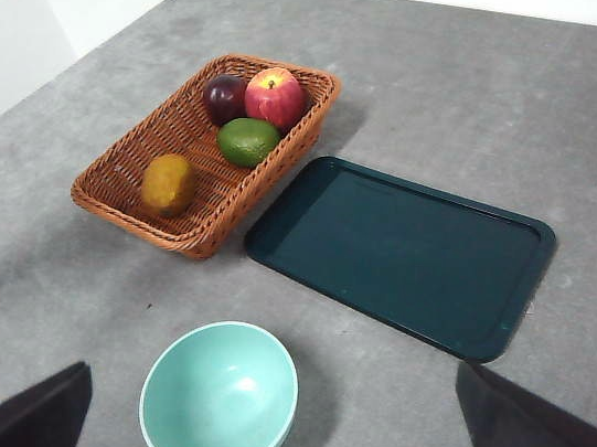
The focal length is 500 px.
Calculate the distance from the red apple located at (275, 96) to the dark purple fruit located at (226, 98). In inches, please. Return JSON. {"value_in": 2.6}
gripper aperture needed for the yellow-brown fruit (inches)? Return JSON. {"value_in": 2.3}
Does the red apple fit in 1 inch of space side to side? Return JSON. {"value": false}
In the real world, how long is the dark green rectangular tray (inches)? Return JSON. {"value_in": 10.5}
